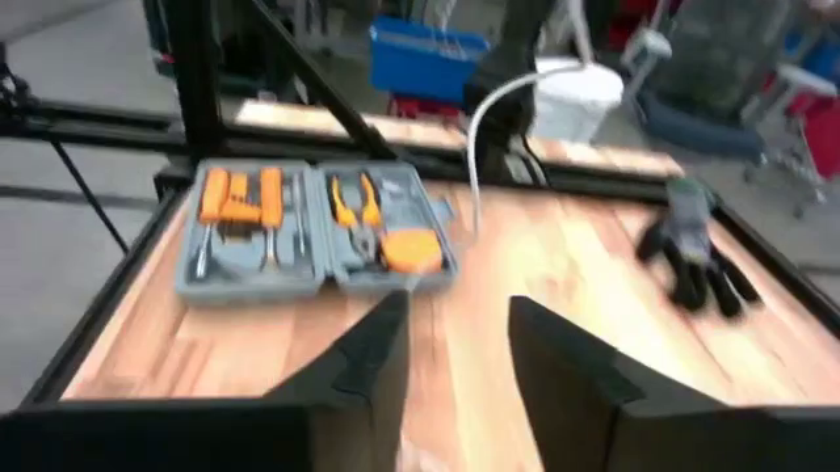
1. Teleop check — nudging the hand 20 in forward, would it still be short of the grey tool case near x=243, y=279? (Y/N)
N.
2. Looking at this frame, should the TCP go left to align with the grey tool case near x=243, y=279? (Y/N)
Y.
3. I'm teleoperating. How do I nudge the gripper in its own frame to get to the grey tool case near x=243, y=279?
Left 6.4 in, down 4.1 in and forward 9.0 in.
